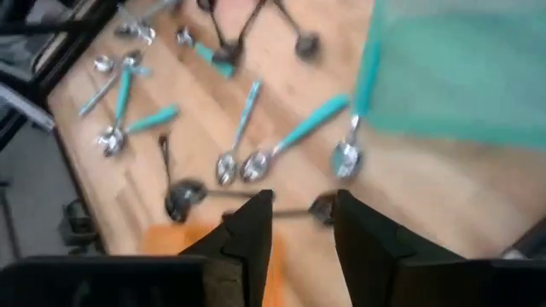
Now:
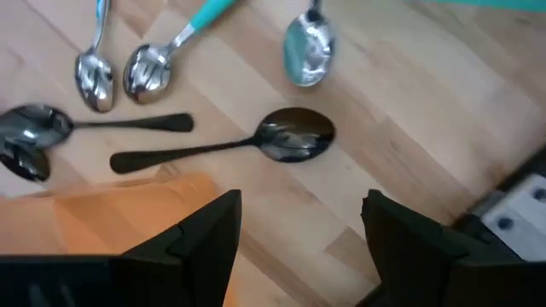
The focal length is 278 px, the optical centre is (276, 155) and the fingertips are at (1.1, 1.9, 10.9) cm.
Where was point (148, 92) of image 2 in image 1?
[251, 177]
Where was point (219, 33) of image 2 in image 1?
[299, 148]
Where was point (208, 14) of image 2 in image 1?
[293, 137]
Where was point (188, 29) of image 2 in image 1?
[280, 144]
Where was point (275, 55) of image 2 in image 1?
[328, 162]
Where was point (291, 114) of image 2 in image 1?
[333, 195]
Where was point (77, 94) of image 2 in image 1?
[214, 175]
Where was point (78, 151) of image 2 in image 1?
[206, 207]
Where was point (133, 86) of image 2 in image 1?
[244, 174]
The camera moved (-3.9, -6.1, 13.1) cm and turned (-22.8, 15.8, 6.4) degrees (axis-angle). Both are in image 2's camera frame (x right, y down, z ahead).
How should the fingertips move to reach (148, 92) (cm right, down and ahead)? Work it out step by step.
Match in image 1: (251, 177)
Lens distortion: small
Corrected for the turn = (251, 177) rotated by (22.8, -15.8, -6.4) degrees = (162, 68)
Parallax in y = 68 - 92 = -24 px
Pixels from centre = 68 - 155 = -87 px
Depth = (focal length * move down - pixels from centre * move ahead) / parallax = (278 * (-6.1) - (-87) * 13.1) / (-24) = (-1695.8 - (-1139.7)) / (-24) = -556.1 / (-24) = 23.2 cm
Right of the camera ≈ -10.9 cm
Down from the camera ≈ -5.3 cm
From the fingertips = (right, down, depth) - fingertips = (-10.9, -5.3, 23.2) - (1.1, 1.9, 10.9) = (-12.0, -7.2, 12.3) cm
If I closed now, would that point be between the fingertips? no
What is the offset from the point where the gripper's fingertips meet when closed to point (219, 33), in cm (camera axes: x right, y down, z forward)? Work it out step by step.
Match in image 1: (299, 148)
Lens distortion: small, but the parallax is too slight for a reliable depth
Depth by eye ≈ 22.3 cm
Right of the camera = (x - centre x) * depth / focal length = (219 - 276) * 22.3 / 278 = -4.6 cm
Down from the camera = (y - centre y) * depth / focal length = (33 - 155) * 22.3 / 278 = -9.8 cm
From the fingertips = (right, down, depth) - fingertips = (-4.6, -9.8, 22.3) - (1.1, 1.9, 10.9) = (-5.7, -11.7, 11.4) cm
If I closed now, would that point be between the fingertips? no
